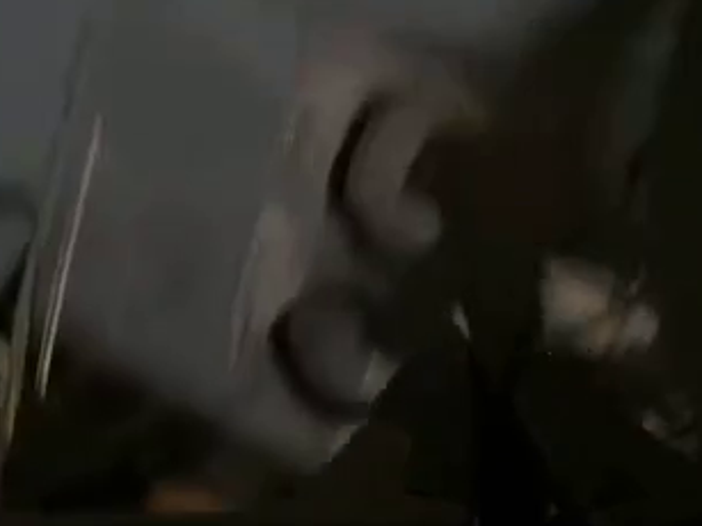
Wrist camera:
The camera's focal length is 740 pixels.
**Could you estimate how far point (447, 440) is from the camera, in cm? A rough figure will do.**
Point (447, 440) sits about 7 centimetres away.

**the depth at point (597, 234), in cm? A rough figure will do.**
I'd say 24 centimetres.

**Looking at this photo, what's the depth of point (527, 14), in cm? A rough figure will do.**
I'd say 24 centimetres.

**Depth reading at point (238, 3), in cm? A rough figure will do.**
It's roughly 27 centimetres from the lens.

**Seen from the camera, which is farther off, point (8, 220) or point (392, 129)?**
Point (8, 220) is farther.

**How far away does point (312, 158) sit from the point where this was shot, in cm? A rough figure will do.**
Maybe 27 centimetres.

